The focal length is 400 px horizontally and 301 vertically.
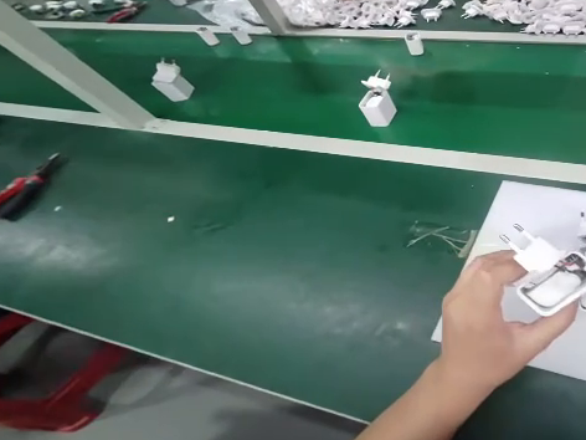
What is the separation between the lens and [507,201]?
43.1 cm

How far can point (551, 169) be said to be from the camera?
42.7 centimetres

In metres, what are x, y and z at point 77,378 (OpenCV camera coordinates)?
(-0.506, 0.541, 1.601)

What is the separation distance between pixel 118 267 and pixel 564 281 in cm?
55.6

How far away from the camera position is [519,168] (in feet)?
1.51

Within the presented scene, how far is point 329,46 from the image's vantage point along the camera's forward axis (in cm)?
97.2

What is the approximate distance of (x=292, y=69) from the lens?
104.7 cm

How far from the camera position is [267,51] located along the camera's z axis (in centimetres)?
107.1

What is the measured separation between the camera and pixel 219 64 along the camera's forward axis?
1.10m

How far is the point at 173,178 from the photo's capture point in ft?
2.48

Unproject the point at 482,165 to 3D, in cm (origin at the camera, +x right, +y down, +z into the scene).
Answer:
(23.4, -8.8, 49.8)

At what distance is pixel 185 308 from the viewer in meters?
0.57

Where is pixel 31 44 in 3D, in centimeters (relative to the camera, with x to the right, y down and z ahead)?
(-33.2, -32.6, 71.3)

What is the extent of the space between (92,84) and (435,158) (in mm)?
562
